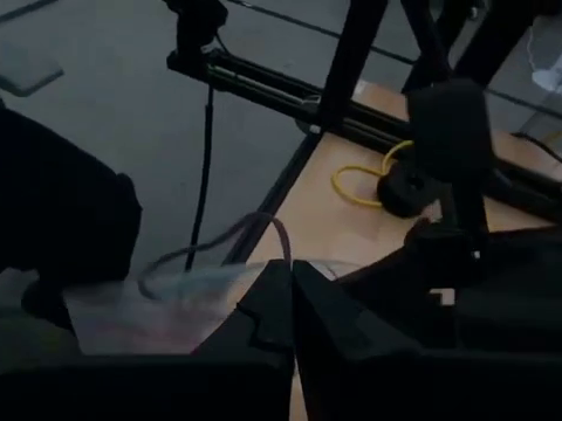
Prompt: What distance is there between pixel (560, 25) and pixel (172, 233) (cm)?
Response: 336.5 cm

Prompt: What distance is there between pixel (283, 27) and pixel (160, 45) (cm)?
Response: 80.7 cm

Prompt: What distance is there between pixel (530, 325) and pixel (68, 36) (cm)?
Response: 236.2 cm

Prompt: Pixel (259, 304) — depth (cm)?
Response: 7.4 cm

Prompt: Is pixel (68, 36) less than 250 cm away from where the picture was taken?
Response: yes

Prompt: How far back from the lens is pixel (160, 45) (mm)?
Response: 2016 mm

